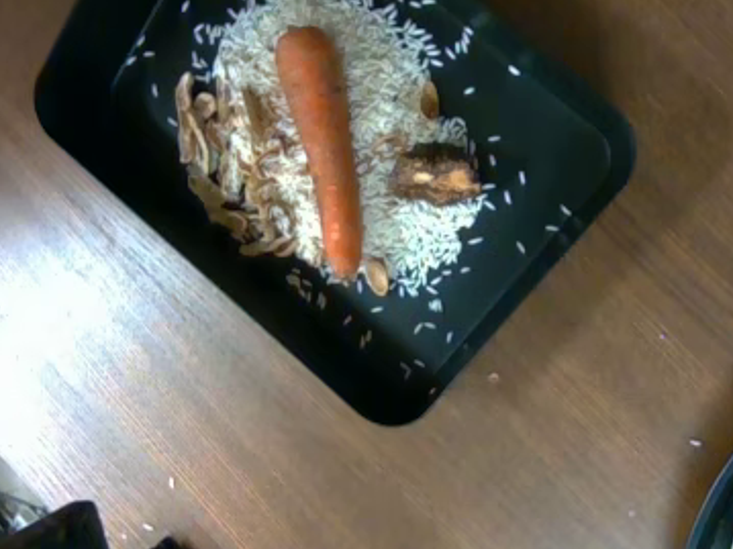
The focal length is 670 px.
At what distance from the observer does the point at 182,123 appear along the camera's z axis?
383 mm

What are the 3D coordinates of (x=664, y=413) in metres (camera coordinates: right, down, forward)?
(0.151, 0.070, 0.319)

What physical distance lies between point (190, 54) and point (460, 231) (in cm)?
18.0

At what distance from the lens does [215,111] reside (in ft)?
1.23

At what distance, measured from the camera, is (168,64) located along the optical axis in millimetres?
387

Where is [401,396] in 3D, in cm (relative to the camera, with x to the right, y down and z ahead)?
(2.0, 6.7, 36.2)

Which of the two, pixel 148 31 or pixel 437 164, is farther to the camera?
pixel 148 31

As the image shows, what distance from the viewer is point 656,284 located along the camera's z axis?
31.3cm

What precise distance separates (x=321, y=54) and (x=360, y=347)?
154 millimetres

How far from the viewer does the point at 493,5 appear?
32.4 centimetres

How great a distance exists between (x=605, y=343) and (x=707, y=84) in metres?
0.13

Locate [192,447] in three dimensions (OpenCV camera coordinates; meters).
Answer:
(-0.106, 0.108, 0.420)

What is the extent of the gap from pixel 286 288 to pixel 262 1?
0.502 feet

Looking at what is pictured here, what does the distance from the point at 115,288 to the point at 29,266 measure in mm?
64

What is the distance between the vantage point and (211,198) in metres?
0.38

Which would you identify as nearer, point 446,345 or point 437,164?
point 437,164

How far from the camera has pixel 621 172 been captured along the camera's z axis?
304mm

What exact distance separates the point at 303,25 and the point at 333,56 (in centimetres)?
3.2

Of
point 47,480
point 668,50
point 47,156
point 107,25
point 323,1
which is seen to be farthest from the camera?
point 47,480

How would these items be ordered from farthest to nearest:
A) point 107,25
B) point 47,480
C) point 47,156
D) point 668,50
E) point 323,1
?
point 47,480
point 47,156
point 107,25
point 323,1
point 668,50

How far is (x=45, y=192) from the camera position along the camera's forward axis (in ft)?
1.41

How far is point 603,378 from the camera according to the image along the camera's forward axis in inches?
12.90

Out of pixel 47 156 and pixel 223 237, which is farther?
pixel 47 156
